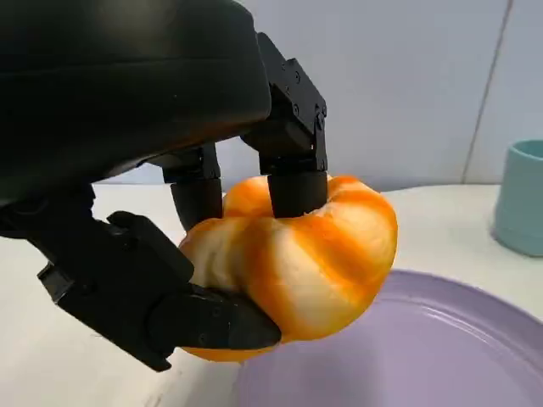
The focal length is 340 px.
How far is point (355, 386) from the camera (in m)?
0.203
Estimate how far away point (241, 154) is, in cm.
47.9
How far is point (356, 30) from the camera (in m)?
0.383
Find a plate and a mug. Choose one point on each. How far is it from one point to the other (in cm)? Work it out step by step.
Plate: at (436, 341), depth ≈ 23.0 cm
Mug: at (519, 208), depth ≈ 31.3 cm
Offset in the image plane ≈ 15.1 cm
Depth offset = 31.3 - 23.0 = 8.3 cm
Total distance = √(offset in the image plane² + depth offset²) = √(15.1² + 8.3²) = 17.2 cm
